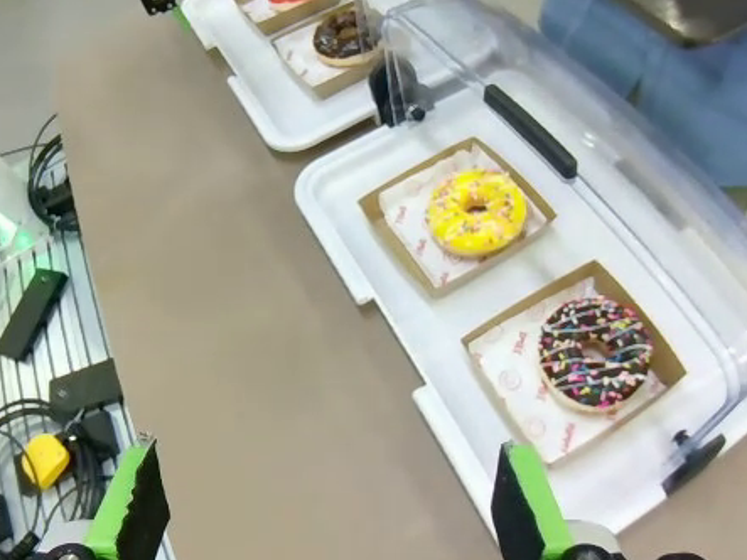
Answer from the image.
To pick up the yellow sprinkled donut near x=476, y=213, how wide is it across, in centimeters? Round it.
9 cm.
